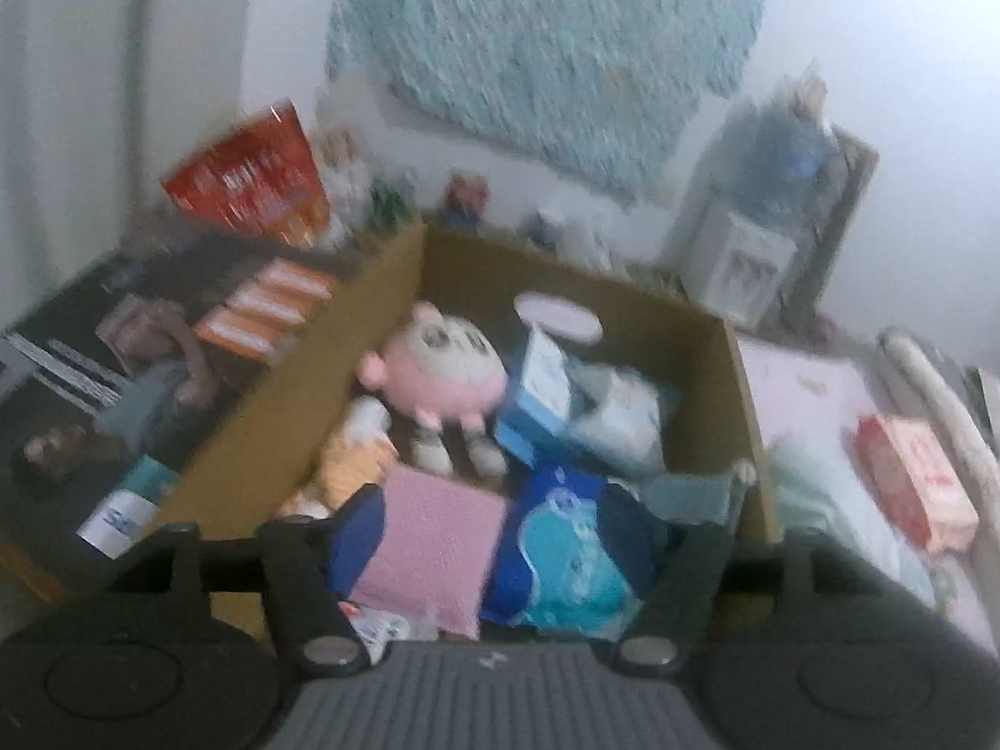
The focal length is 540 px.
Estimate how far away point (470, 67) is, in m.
1.556
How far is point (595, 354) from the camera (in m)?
0.489
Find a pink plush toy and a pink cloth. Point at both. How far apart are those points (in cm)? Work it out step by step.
Pink plush toy: at (440, 373), depth ≈ 37.9 cm
Pink cloth: at (432, 562), depth ≈ 29.5 cm
Offset in the image plane ≈ 10.7 cm
Depth offset = 37.9 − 29.5 = 8.4 cm
Straight-line distance = √(offset in the image plane² + depth offset²) = √(10.7² + 8.4²) = 13.6 cm
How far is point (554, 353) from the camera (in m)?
0.455
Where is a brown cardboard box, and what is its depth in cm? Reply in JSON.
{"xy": [264, 451], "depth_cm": 26.8}
